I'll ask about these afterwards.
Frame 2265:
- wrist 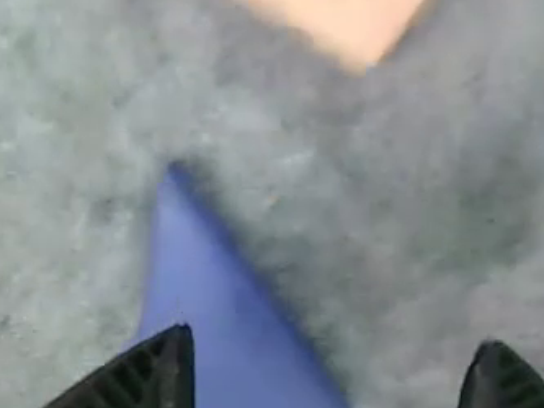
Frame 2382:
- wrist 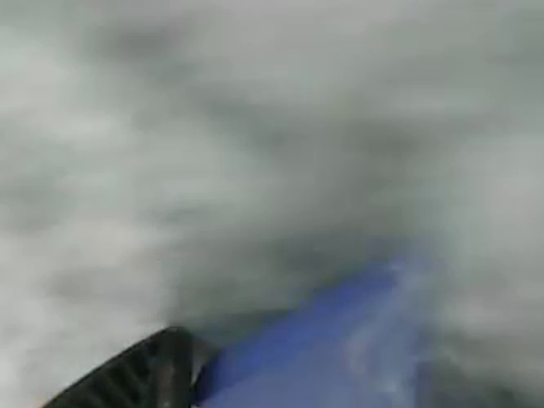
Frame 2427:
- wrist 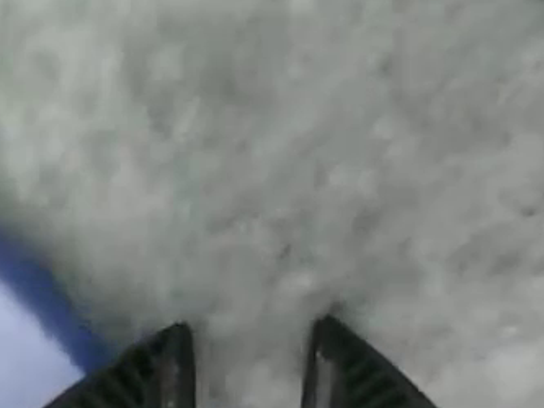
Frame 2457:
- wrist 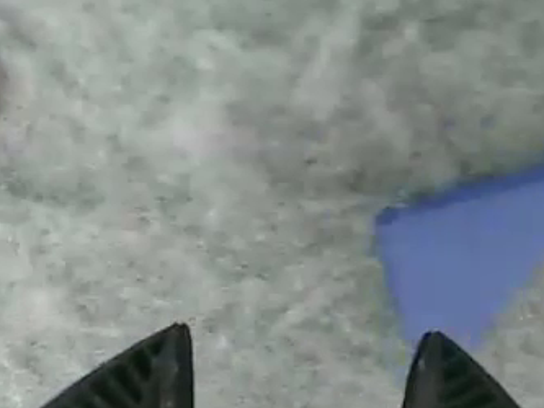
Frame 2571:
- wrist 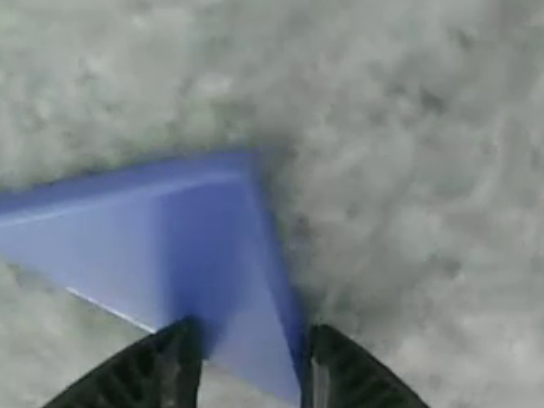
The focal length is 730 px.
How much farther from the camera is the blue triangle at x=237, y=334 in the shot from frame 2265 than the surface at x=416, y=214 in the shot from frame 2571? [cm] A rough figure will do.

4 cm

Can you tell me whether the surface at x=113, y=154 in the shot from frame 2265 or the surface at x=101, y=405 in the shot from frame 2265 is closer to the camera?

The surface at x=101, y=405 in the shot from frame 2265

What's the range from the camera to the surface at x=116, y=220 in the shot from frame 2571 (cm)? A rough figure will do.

About 10 cm

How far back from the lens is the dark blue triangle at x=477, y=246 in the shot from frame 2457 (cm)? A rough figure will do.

About 16 cm

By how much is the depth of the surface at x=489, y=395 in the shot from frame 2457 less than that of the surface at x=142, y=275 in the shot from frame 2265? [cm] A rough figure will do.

3 cm

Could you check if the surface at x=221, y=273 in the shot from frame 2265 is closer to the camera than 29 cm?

Yes

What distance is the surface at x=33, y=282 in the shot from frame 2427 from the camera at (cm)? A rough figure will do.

About 11 cm

